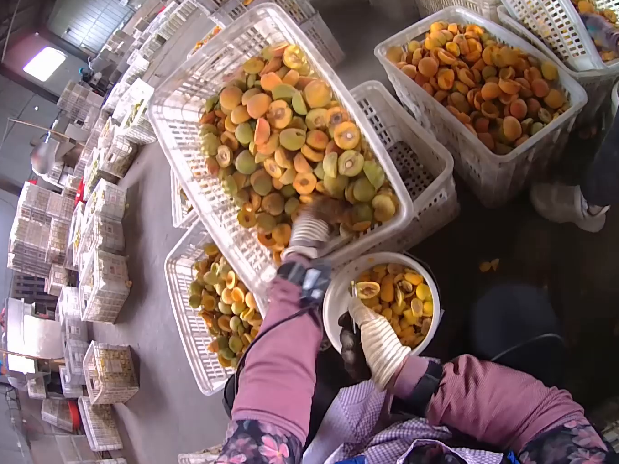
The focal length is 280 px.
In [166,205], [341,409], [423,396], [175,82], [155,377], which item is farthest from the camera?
[166,205]

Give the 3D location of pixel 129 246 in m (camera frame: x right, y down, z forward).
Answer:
(-1.401, 0.112, 1.847)

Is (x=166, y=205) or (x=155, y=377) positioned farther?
(x=166, y=205)

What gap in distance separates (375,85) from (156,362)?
5.416ft

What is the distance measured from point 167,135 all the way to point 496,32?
89.7cm

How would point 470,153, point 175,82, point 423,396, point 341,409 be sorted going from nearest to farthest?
point 423,396 < point 341,409 < point 175,82 < point 470,153

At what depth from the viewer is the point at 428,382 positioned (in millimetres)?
277

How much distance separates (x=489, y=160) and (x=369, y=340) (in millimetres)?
424

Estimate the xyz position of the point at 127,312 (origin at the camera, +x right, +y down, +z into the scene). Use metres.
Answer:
(-1.323, 0.574, 1.648)

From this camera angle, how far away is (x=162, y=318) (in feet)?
4.41

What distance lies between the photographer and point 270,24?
18.42 inches

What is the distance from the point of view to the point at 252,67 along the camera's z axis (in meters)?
0.55

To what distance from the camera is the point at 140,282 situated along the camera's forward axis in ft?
5.21

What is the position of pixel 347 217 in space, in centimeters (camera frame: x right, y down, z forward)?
(7.7, -3.0, 56.3)

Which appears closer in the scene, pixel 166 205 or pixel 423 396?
pixel 423 396

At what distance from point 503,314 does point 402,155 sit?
653 millimetres

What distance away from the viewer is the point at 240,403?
30.0 cm

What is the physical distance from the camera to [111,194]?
77.54 inches

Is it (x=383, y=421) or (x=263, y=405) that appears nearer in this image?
(x=263, y=405)

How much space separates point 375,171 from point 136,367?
6.090ft

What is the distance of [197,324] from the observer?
2.833 feet

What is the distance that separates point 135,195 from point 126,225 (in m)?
0.26

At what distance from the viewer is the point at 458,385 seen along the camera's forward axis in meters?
0.26
